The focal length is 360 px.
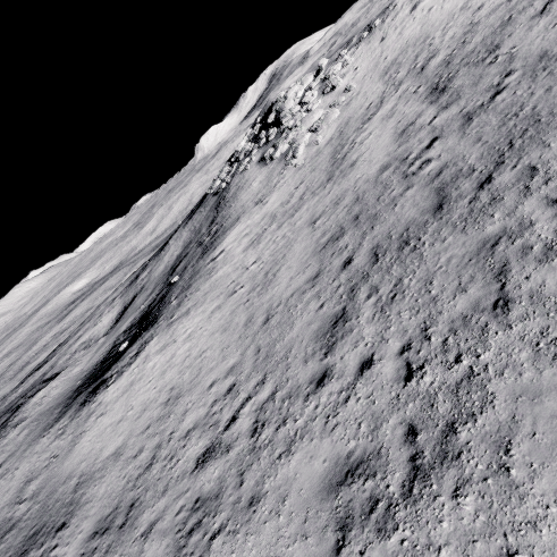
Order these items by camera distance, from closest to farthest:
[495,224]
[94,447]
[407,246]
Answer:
[495,224] < [407,246] < [94,447]

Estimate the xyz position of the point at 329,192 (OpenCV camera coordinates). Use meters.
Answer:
(2.13, -3.69, 16.13)

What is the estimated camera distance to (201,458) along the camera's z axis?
9.59 m

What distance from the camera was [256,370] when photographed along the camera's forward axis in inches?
427

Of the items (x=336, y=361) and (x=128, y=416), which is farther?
(x=128, y=416)

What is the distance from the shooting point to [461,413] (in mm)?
6366

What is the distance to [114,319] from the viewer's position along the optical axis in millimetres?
32201

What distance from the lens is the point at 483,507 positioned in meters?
5.20

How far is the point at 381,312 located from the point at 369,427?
118 inches

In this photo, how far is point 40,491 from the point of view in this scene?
13.4 m

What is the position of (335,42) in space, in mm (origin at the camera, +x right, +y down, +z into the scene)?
(5806, -24979, 40586)

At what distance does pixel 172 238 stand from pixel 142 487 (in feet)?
91.4

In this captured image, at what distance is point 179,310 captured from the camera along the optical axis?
59.1 feet

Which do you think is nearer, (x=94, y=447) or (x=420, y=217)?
(x=420, y=217)

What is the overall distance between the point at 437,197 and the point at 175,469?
10846mm

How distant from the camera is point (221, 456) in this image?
9.20m

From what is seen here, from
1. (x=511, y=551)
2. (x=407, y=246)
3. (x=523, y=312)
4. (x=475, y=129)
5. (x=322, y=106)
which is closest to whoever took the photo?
(x=511, y=551)

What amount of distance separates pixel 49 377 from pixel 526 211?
115 feet

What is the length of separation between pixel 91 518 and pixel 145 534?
313 centimetres

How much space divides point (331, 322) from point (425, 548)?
223 inches

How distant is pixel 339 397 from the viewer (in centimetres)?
822

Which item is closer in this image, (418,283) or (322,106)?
(418,283)

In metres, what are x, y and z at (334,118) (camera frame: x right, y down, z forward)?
(2.98, -8.83, 20.98)
